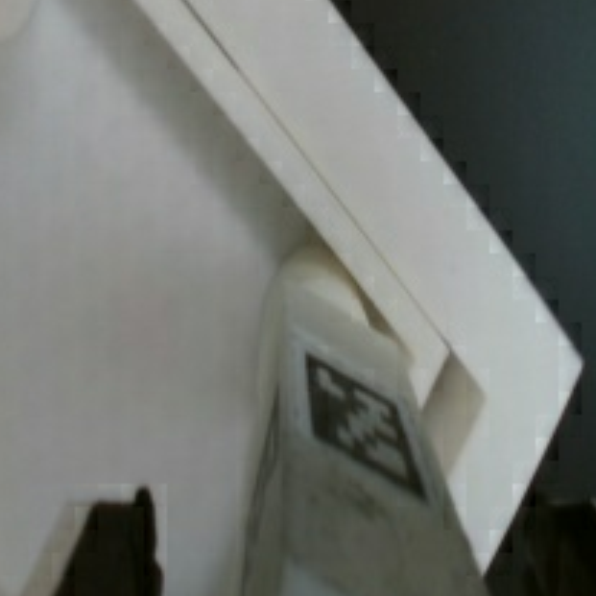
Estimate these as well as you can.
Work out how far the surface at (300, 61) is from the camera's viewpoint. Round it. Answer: 4 inches
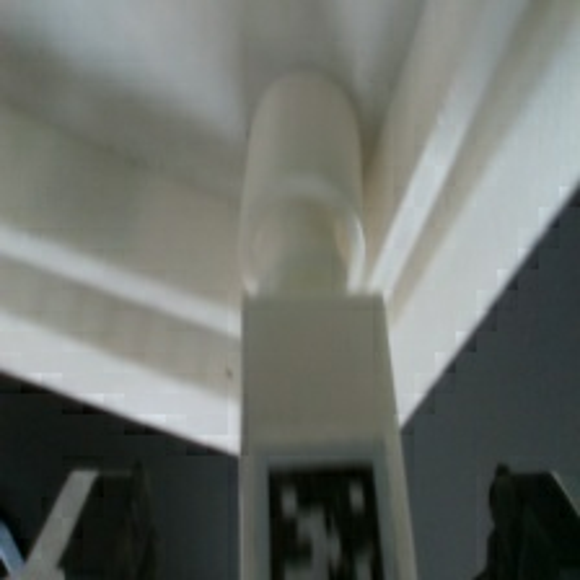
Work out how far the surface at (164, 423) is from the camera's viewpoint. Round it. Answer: 6 inches
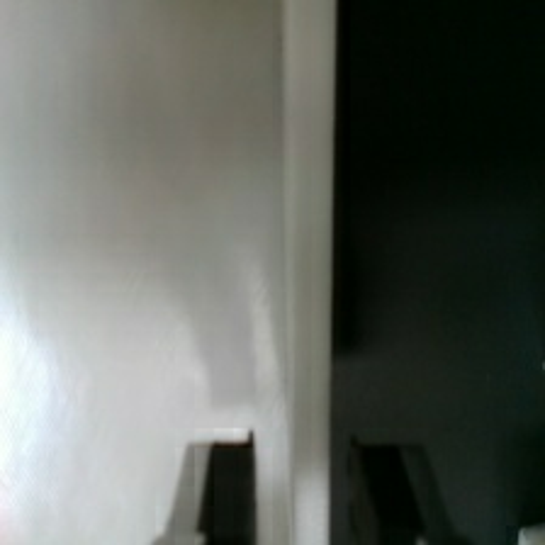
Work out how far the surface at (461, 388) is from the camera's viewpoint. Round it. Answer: 4 inches
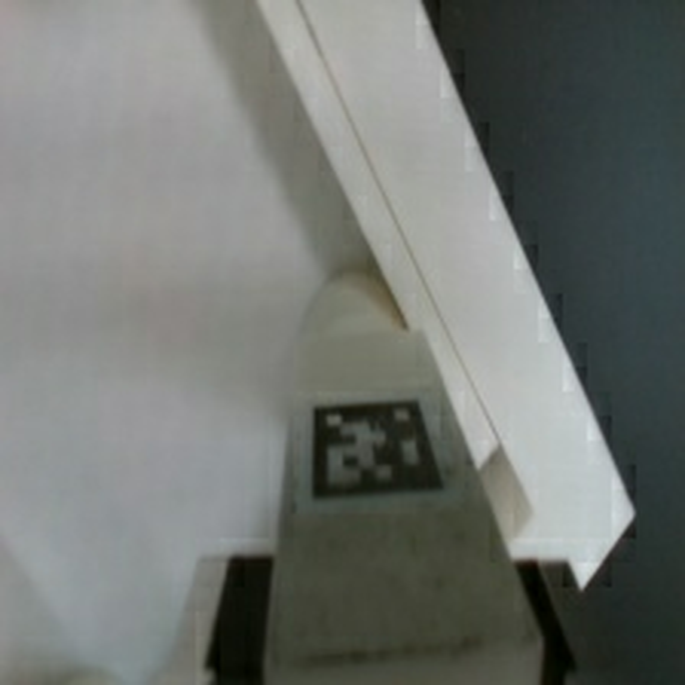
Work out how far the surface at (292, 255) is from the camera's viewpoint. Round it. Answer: 6 inches
